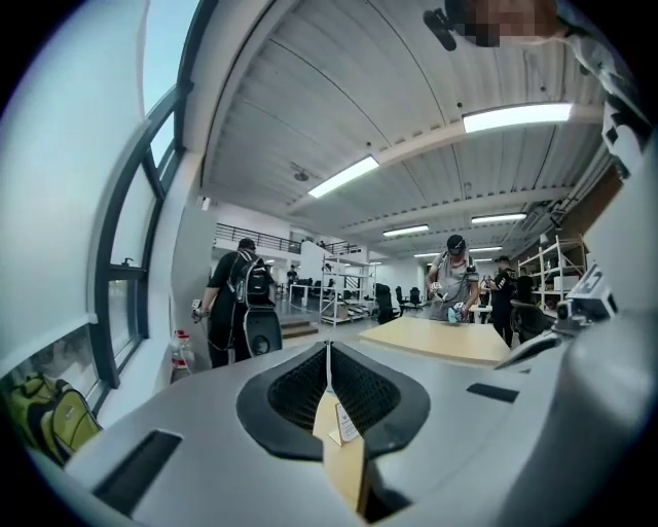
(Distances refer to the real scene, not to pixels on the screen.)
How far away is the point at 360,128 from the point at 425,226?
2.605 m

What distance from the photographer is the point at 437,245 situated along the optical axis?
4.848 metres

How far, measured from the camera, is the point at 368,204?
123.73 inches

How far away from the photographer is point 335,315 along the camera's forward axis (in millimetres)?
3787

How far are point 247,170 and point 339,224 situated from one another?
2.794 meters

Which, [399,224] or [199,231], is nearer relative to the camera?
[199,231]

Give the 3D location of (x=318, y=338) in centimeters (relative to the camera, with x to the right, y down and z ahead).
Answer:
(-17.7, 138.1, 291.3)

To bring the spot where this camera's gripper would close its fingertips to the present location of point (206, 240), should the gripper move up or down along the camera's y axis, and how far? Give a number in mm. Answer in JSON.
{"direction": "up", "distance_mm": 377}

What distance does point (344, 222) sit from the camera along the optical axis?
4208mm

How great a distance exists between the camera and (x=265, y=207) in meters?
3.150

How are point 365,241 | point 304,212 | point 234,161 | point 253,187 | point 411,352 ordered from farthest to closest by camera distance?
1. point 365,241
2. point 304,212
3. point 253,187
4. point 234,161
5. point 411,352

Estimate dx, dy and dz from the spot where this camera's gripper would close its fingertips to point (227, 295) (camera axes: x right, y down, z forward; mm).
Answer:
(-817, 172, 1022)

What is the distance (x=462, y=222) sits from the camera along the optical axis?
126.57 inches

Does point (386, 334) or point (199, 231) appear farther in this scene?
point (199, 231)

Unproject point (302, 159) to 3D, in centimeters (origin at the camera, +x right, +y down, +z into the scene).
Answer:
(-35.2, -157.9, 196.2)

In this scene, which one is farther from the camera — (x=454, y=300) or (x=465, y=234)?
(x=465, y=234)

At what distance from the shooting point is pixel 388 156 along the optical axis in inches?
64.43

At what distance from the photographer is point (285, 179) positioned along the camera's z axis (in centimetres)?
245.2

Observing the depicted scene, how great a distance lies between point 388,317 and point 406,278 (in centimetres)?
282.5

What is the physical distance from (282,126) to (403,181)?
2012 millimetres

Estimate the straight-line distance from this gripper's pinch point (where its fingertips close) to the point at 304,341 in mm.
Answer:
2912

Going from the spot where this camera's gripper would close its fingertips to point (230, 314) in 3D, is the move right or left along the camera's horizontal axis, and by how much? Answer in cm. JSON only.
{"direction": "left", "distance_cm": 78.5}

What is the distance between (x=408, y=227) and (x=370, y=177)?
5.597ft

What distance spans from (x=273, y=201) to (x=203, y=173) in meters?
1.547

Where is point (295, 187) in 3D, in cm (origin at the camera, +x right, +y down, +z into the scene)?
(-59.4, -151.4, 270.3)

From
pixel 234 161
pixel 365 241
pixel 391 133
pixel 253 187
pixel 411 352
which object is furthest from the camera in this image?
pixel 365 241

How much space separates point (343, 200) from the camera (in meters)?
3.055
